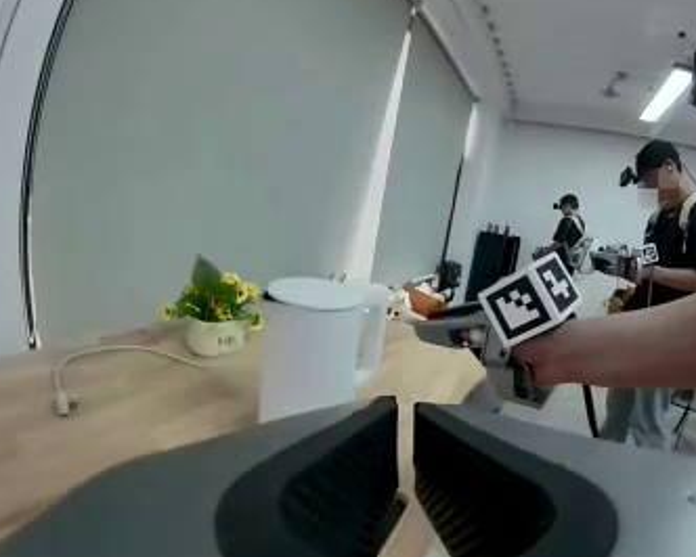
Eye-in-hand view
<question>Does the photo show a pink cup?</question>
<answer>No</answer>
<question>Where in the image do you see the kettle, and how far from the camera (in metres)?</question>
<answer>(311, 344), 0.41 m</answer>
